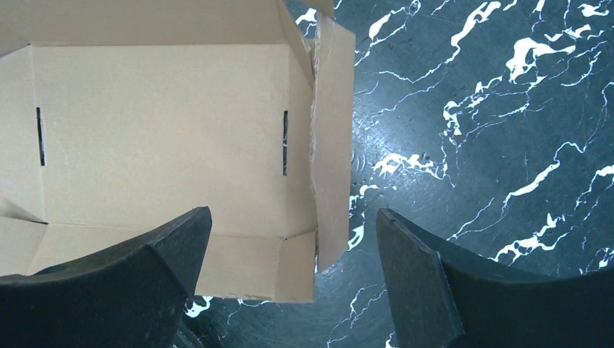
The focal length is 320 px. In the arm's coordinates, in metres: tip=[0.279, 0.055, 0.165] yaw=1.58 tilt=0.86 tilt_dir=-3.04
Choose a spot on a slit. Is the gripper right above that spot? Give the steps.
Slit: pixel (39, 119)
Spot straight below the gripper: (313, 193)
Offset right in the picture ≈ -0.289 m
Offset up in the picture ≈ 0.076 m
Picture right, in the arm's axes = (cos(yaw), sin(yaw)) = (cos(1.58), sin(1.58)) = (-0.009, 1.000)
Picture up, in the arm's axes = (-sin(yaw), cos(yaw)) = (-1.000, -0.009)
Move = offset right * picture right + offset up * picture up = -0.289 * (-0.009, 1.000) + 0.076 * (-1.000, -0.009) = (-0.073, -0.290) m
Target = tip + move = (0.279, 0.055) + (-0.073, -0.290) = (0.206, -0.235) m
Distance to move = sqrt((-0.073)^2 + (-0.290)^2) = 0.299 m
Lined up (within 0.02 m)? 0.299 >= 0.02, so no
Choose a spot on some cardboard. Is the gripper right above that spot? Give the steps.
Cardboard: pixel (158, 90)
Spot straight below the gripper: (313, 193)
Offset right in the picture ≈ -0.154 m
Offset up in the picture ≈ 0.101 m
Picture right, in the arm's axes = (cos(yaw), sin(yaw)) = (cos(1.58), sin(1.58)) = (-0.009, 1.000)
Picture up, in the arm's axes = (-sin(yaw), cos(yaw)) = (-1.000, -0.009)
Move = offset right * picture right + offset up * picture up = -0.154 * (-0.009, 1.000) + 0.101 * (-1.000, -0.009) = (-0.100, -0.155) m
Target = tip + move = (0.279, 0.055) + (-0.100, -0.155) = (0.179, -0.100) m
Distance to move = sqrt((-0.100)^2 + (-0.155)^2) = 0.184 m
Lined up (within 0.02 m)? 0.184 >= 0.02, so no
